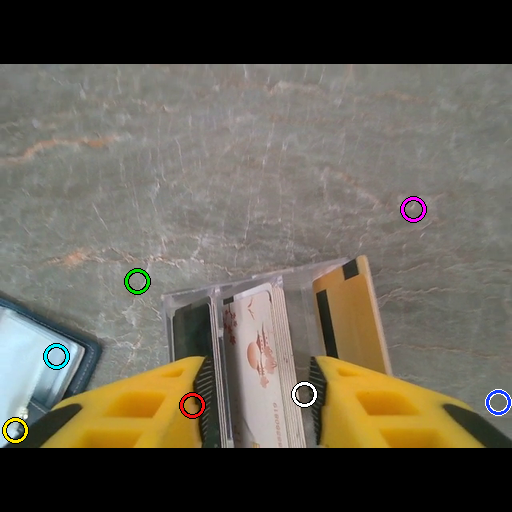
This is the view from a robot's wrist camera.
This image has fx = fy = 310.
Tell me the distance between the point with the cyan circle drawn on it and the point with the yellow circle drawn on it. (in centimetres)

4.6 cm

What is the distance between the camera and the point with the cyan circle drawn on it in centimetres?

20.5 cm

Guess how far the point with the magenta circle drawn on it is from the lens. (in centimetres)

20.9 cm

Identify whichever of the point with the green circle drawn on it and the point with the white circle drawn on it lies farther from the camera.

The point with the green circle drawn on it

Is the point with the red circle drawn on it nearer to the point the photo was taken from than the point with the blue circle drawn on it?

Yes

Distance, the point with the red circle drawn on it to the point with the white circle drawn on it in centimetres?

12.9 cm

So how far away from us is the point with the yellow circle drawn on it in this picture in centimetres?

19.2 cm

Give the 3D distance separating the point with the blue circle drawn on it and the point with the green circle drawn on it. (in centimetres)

23.5 cm

